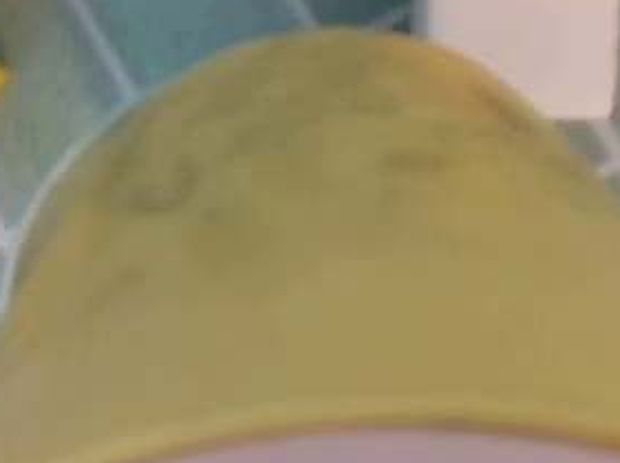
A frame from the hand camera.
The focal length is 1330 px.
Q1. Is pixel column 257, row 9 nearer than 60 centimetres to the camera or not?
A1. Yes

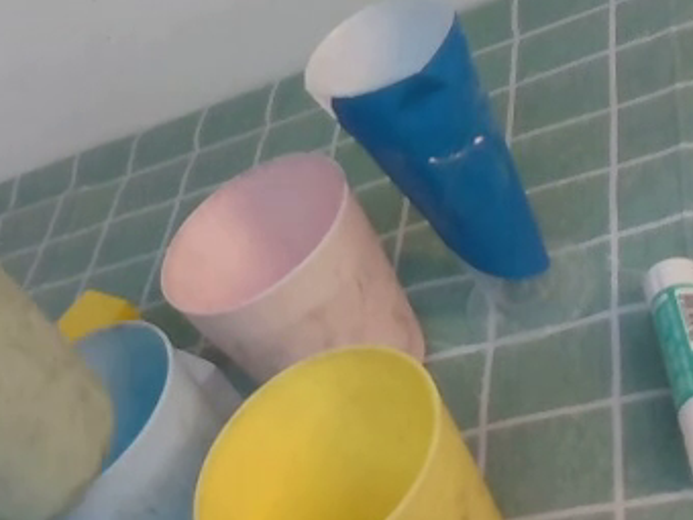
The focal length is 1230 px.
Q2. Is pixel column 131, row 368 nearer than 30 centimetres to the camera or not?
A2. No

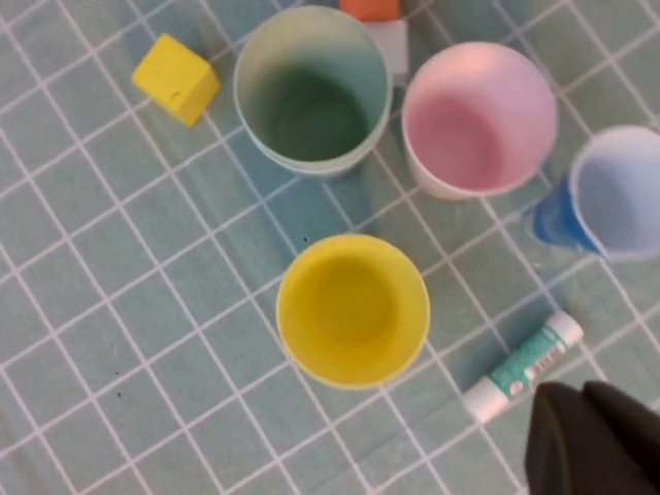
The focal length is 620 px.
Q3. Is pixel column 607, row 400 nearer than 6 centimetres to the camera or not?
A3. No

